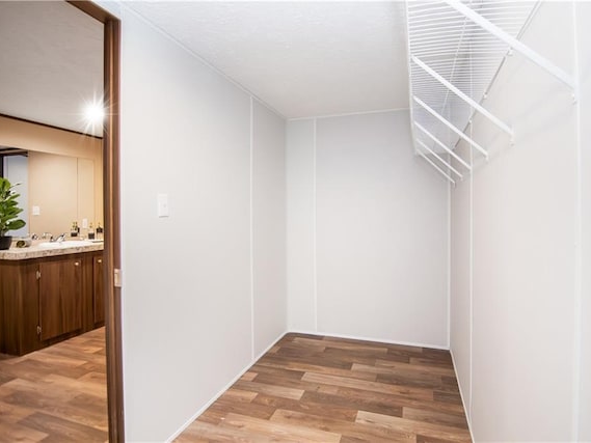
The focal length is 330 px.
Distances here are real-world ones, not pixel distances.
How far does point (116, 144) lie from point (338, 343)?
2696 millimetres

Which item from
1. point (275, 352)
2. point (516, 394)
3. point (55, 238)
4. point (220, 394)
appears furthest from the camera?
point (55, 238)

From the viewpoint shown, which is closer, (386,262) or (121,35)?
(121,35)

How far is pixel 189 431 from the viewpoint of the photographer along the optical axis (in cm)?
206

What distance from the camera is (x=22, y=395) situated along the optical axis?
99.3 inches

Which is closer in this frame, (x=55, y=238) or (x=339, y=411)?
(x=339, y=411)

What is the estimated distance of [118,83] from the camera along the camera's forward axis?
1.66 metres

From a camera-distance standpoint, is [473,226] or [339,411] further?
[339,411]

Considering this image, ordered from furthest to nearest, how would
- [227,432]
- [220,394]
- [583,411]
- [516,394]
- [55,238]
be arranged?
1. [55,238]
2. [220,394]
3. [227,432]
4. [516,394]
5. [583,411]

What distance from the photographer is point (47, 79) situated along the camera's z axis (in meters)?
2.72

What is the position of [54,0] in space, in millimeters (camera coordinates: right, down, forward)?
(-1230, -1133, 1749)

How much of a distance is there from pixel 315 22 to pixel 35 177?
389 cm

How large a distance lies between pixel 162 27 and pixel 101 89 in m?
1.52

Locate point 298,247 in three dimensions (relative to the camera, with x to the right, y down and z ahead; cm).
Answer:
(4, 29, 369)

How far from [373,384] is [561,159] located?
2278 millimetres

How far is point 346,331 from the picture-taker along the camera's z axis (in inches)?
139

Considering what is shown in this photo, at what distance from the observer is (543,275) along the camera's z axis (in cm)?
85

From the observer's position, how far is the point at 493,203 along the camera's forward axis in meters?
1.36

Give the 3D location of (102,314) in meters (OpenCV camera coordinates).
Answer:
(-2.33, 1.13, 4.12)

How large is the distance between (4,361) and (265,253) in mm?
2558

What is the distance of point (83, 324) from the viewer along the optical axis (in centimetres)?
384

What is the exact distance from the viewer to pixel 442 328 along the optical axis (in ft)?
10.4

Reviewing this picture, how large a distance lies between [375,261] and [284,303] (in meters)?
1.10
